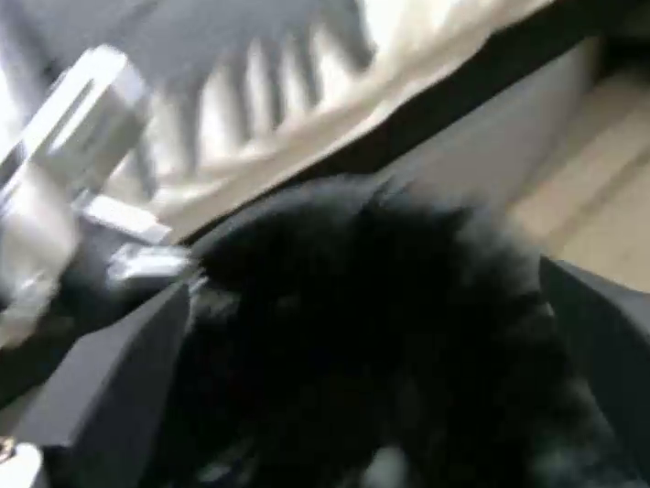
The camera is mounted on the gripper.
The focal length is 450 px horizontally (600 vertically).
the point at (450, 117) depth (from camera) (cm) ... 87.2
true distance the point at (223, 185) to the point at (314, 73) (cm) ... 16.5
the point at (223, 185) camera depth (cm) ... 59.0
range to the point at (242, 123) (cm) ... 57.4
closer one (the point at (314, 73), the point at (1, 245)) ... point at (1, 245)
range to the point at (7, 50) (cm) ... 46.6
